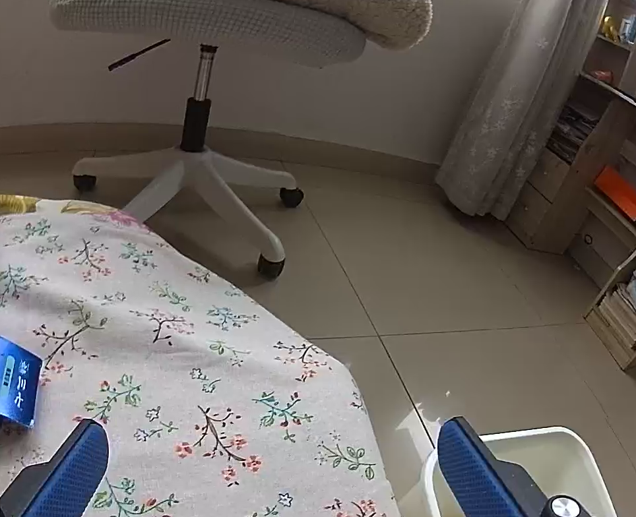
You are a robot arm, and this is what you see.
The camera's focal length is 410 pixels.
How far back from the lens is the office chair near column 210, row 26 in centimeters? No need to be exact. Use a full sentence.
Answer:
The office chair near column 210, row 26 lies at roughly 46 centimetres from the camera.
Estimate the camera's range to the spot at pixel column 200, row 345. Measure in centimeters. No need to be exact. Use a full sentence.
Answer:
Judging by eye, the spot at pixel column 200, row 345 is 29 centimetres from the camera.
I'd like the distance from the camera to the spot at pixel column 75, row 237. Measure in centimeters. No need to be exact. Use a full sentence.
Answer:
From where the picture was taken, the spot at pixel column 75, row 237 is about 34 centimetres away.
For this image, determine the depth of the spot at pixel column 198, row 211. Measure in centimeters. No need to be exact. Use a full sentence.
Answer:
The z-distance from the camera to the spot at pixel column 198, row 211 is 92 centimetres.
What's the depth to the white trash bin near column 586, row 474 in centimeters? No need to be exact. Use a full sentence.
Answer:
The picture puts the white trash bin near column 586, row 474 at a depth of 31 centimetres.
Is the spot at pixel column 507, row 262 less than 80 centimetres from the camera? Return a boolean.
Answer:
false
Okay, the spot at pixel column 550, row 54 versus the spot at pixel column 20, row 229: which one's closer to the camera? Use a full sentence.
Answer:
Checking the spot at pixel column 550, row 54 against the spot at pixel column 20, row 229, the one with less depth is the spot at pixel column 20, row 229.
